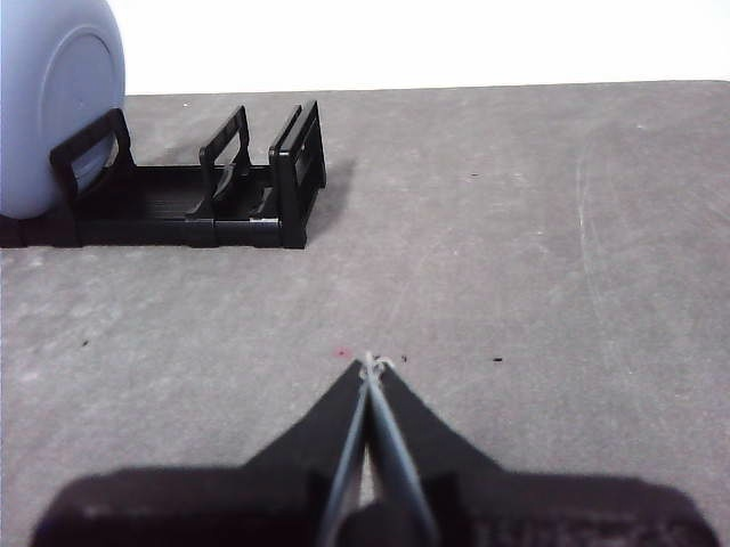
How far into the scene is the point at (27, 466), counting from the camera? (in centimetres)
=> 24.6 cm.
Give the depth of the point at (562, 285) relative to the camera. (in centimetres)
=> 34.0 cm.
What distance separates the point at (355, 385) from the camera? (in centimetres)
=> 10.9 cm.
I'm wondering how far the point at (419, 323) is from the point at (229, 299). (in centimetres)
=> 13.0 cm.
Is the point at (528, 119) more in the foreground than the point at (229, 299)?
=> No.
